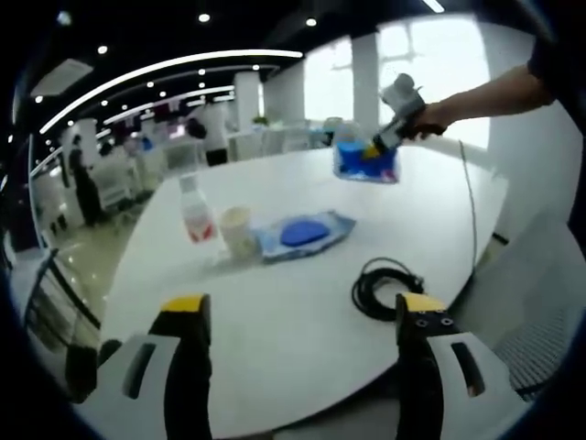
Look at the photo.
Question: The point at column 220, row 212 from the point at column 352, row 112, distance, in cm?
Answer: 342.0 cm

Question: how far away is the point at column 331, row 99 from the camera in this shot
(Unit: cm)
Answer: 347.4 cm

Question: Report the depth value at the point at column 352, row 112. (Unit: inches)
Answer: 123.4 in

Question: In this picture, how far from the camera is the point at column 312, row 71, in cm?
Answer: 364.5 cm

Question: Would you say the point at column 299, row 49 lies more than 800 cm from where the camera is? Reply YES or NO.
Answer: NO

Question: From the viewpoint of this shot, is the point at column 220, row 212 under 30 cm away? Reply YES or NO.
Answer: NO

